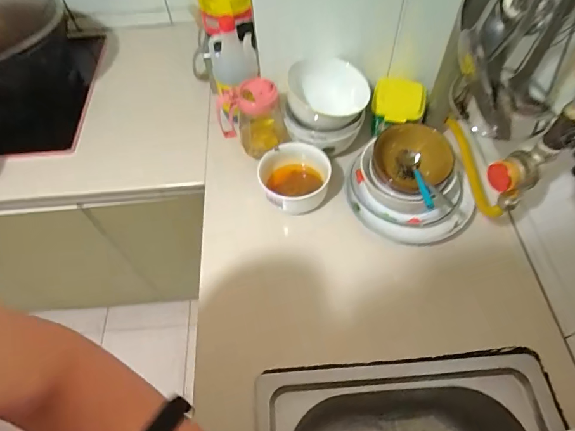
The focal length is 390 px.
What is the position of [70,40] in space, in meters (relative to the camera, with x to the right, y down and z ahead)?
(-0.550, -0.442, 0.997)

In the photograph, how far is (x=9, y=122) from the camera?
0.928m

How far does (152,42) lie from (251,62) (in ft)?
1.494

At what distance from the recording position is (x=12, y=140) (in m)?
0.961

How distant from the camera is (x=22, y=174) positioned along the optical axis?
773 mm

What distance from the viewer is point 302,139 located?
2.326ft

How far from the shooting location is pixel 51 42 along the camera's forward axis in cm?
96.2

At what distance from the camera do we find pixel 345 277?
0.677m

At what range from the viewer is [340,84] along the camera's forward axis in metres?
0.717

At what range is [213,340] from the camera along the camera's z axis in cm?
65.7

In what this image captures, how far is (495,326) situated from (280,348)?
0.371m

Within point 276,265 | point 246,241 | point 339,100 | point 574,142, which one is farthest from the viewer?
point 246,241

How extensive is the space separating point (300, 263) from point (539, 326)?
0.417 m

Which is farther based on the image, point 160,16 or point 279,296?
point 160,16

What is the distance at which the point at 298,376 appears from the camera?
56.1 cm

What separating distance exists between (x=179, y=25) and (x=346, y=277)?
83.9 centimetres

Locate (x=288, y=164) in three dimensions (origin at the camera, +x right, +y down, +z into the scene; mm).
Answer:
(2, -96, 744)

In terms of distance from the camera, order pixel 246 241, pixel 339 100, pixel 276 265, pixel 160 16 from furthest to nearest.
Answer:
pixel 160 16, pixel 246 241, pixel 339 100, pixel 276 265

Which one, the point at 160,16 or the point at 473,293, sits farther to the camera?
the point at 160,16

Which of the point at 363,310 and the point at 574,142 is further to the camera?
the point at 363,310

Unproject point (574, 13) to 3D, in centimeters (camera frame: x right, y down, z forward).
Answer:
(31.0, -21.8, 42.6)

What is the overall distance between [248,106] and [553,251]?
56.7cm

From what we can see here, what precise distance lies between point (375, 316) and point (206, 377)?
0.995ft
